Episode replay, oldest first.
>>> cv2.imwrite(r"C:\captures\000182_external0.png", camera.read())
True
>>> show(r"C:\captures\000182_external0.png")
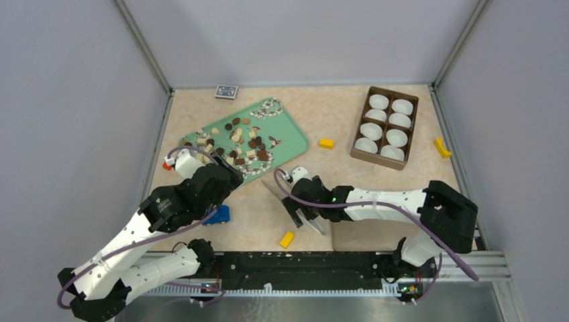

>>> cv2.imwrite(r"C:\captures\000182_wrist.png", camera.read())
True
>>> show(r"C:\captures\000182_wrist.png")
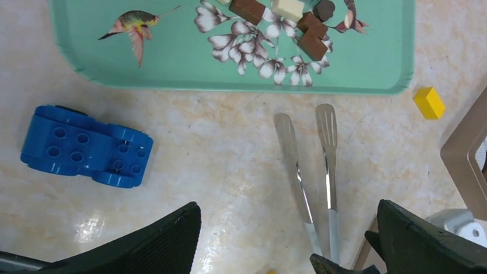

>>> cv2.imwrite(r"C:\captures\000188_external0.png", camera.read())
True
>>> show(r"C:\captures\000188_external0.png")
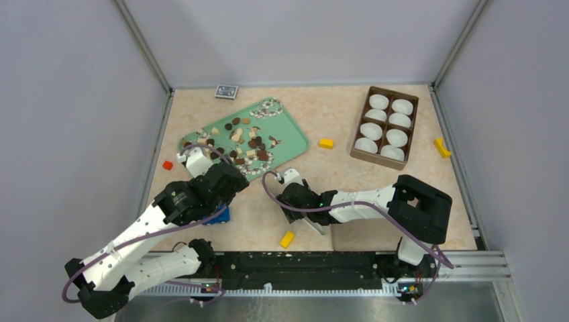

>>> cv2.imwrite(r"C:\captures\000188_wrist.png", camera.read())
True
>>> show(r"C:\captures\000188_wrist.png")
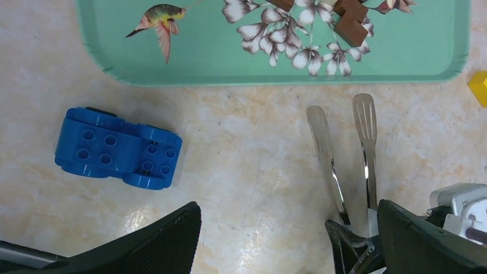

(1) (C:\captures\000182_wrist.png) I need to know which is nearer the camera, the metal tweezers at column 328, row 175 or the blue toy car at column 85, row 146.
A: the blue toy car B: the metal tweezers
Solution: A
